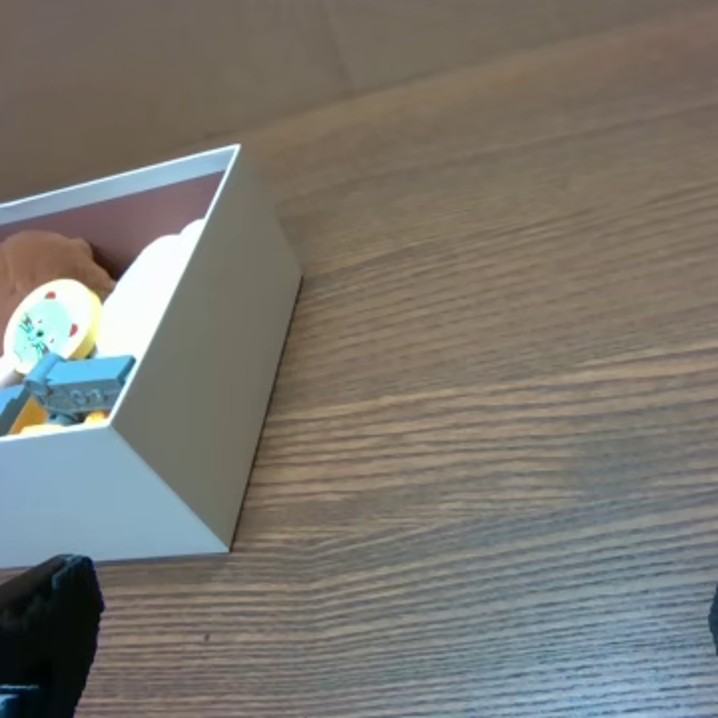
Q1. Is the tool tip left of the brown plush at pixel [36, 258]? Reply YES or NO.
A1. NO

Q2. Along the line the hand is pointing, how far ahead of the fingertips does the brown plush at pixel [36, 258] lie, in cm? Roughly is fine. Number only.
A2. 27

